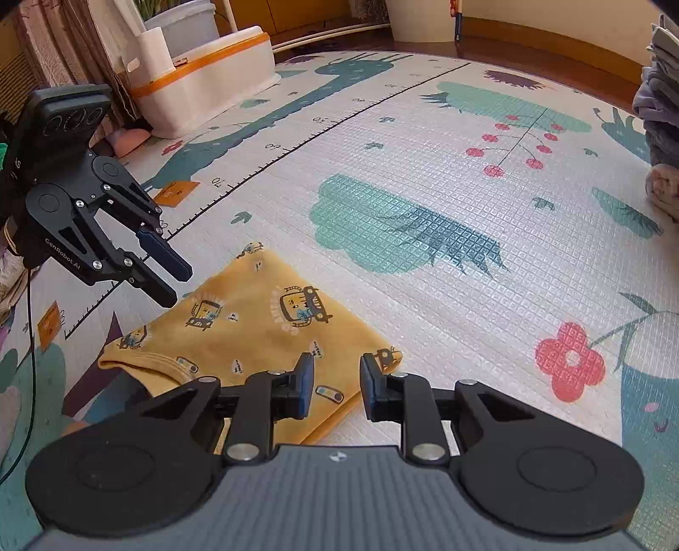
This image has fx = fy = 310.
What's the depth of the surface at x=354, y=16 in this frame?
approx. 124.6cm
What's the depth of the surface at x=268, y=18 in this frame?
approx. 109.4cm
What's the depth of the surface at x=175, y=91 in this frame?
approx. 56.5cm
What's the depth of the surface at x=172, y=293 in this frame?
approx. 22.5cm
